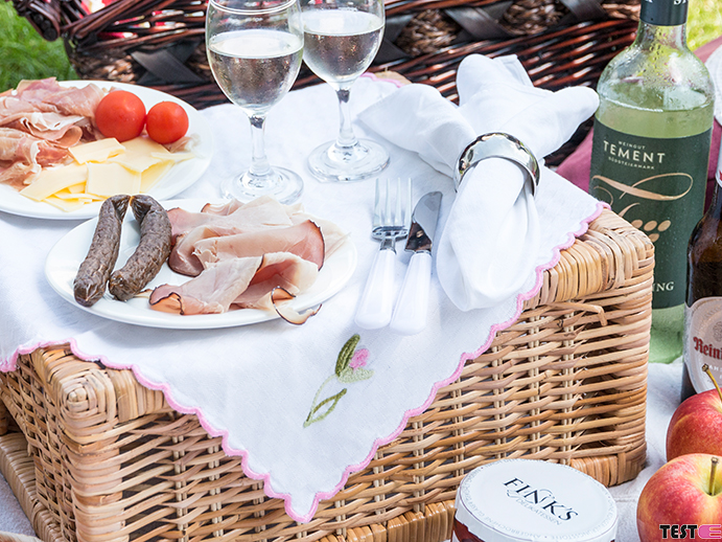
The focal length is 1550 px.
dist the green wine bottle at column 659, row 130 to the white ceramic plate at column 152, row 317 (meters):
0.42
closer to camera (the white ceramic plate at column 152, row 317 vs the green wine bottle at column 659, row 130):
white ceramic plate
viewer distance to the white cloth napkin at column 255, row 356 (meters):
0.91
the white ceramic plate at column 152, row 317 long side (meters):
0.18
the stemmed wine glass at column 341, row 49–the white cloth napkin at column 255, row 356 distance (meters):
0.24
